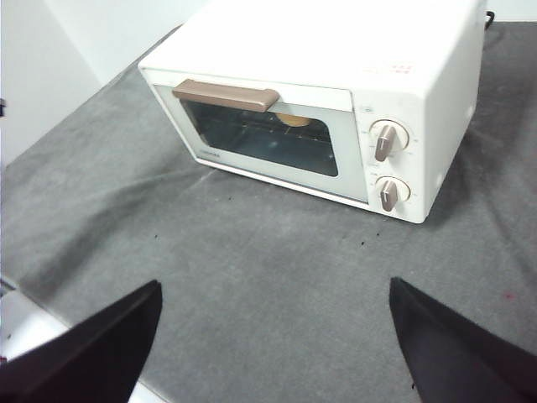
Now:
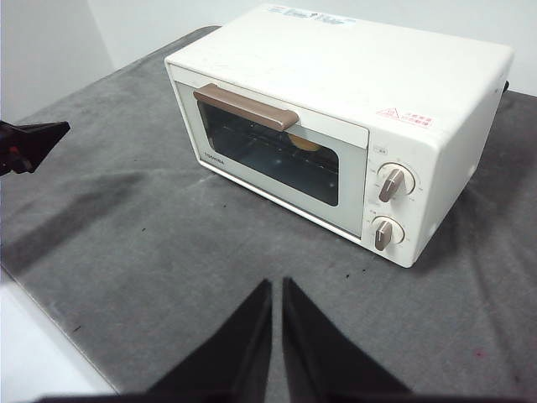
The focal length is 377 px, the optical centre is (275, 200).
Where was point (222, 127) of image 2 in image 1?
[212, 121]
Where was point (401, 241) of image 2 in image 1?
[408, 197]
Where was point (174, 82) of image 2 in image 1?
[152, 86]
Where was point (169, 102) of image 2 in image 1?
[158, 107]
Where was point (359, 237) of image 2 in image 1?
[366, 202]
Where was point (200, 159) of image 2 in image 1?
[196, 157]
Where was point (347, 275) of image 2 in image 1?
[362, 243]
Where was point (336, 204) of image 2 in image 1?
[336, 174]
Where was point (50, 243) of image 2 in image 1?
[70, 266]
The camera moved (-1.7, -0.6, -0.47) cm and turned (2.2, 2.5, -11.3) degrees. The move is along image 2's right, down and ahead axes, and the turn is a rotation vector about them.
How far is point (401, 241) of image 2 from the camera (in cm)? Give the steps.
Match in image 1: (408, 197)
Lens distortion: small
With the camera's turn undone = (408, 197) rotated by (-2.2, -2.5, 11.3) degrees = (387, 236)
Shift in x = 387 - 401 = -14 px
Pixels from centre = 387 - 275 = 112 px
Depth = (focal length * move right - pixels from centre * move ahead) / shift = (377 * (-1.7) - 112 * (-0.47)) / (-14) = (-640.9 - (-52.64)) / (-14) = -588.26 / (-14) = 42.0 cm
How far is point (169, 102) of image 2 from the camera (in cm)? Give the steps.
Match in image 1: (158, 107)
Lens distortion: small
With the camera's turn undone = (158, 107) rotated by (-2.2, -2.5, 11.3) degrees = (160, 98)
Shift in x = 160 - 169 = -9 px, too small to triangulate
Depth: about 79.9 cm
